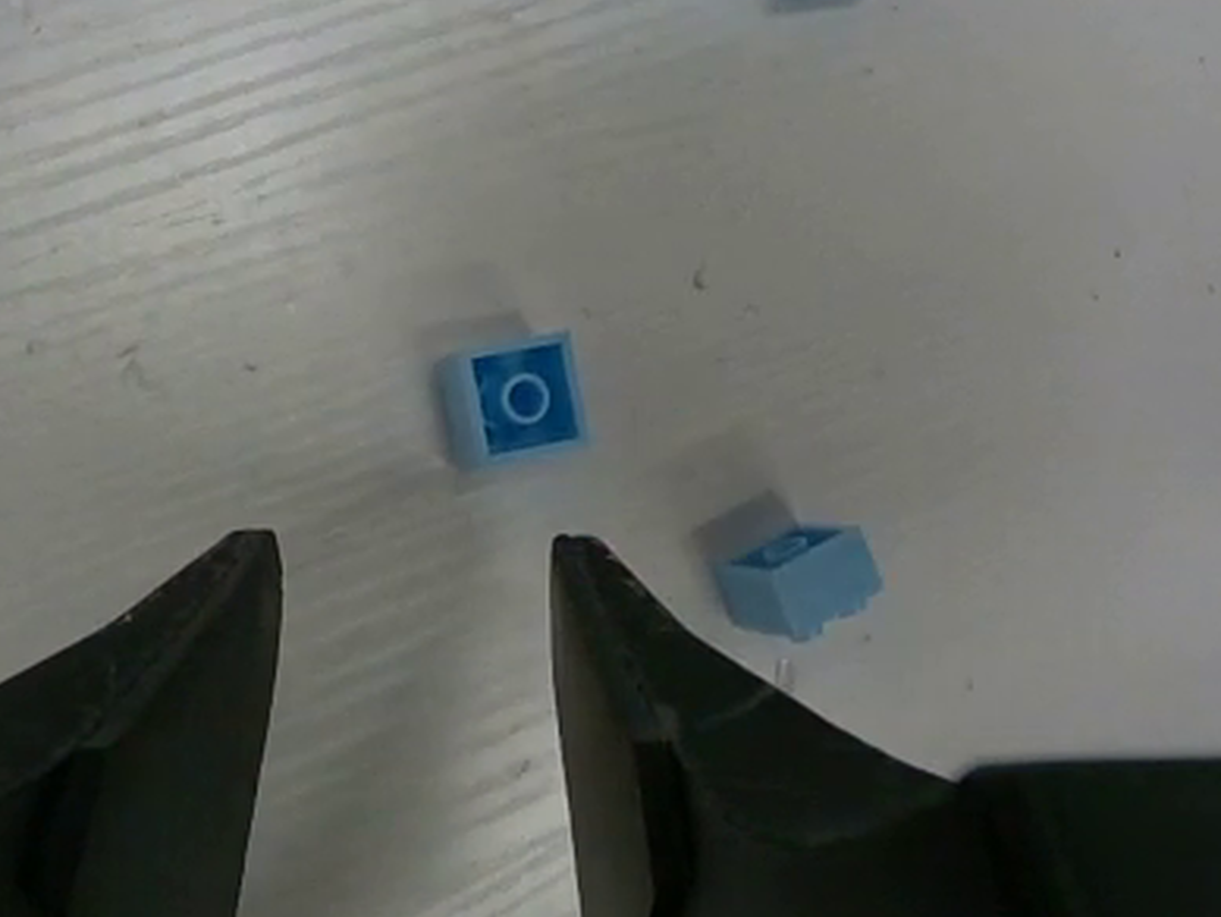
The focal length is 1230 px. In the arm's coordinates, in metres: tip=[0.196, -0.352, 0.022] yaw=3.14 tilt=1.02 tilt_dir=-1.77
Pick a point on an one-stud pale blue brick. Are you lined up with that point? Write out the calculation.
One-stud pale blue brick: at (519, 400)
Spot straight below the gripper: (397, 559)
Gap right in the picture: about 0.015 m
Gap up in the picture: about 0.021 m
Picture right, in the arm's axes = (cos(yaw), sin(yaw)) = (cos(3.14), sin(3.14)) = (-1.000, 0.002)
Picture up, in the arm's axes = (-sin(yaw), cos(yaw)) = (-0.002, -1.000)
Move = gap right * picture right + gap up * picture up = 0.015 * (-1.000, 0.002) + 0.021 * (-0.002, -1.000) = (-0.015, -0.021) m
Goal = tip + move = (0.196, -0.352) + (-0.015, -0.021) = (0.181, -0.373) m
Distance to move = sqrt((-0.015)^2 + (-0.021)^2) = 0.026 m
Lined up (within 0.02 m)? 0.026 >= 0.02, so no
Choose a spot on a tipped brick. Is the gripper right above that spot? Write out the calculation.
Tipped brick: at (795, 569)
Spot straight below the gripper: (397, 559)
Gap right in the picture: about 0.052 m
Gap up in the picture: about -0.002 m
Picture right, in the arm's axes = (cos(yaw), sin(yaw)) = (cos(3.14), sin(3.14)) = (-1.000, 0.002)
Picture up, in the arm's axes = (-sin(yaw), cos(yaw)) = (-0.002, -1.000)
Move = gap right * picture right + gap up * picture up = 0.052 * (-1.000, 0.002) + (-0.002) * (-0.002, -1.000) = (-0.052, 0.002) m
Goal = tip + move = (0.196, -0.352) + (-0.052, 0.002) = (0.144, -0.350) m
Distance to move = sqrt((-0.052)^2 + 0.002^2) = 0.052 m
Lined up (within 0.02 m)? 0.052 >= 0.02, so no
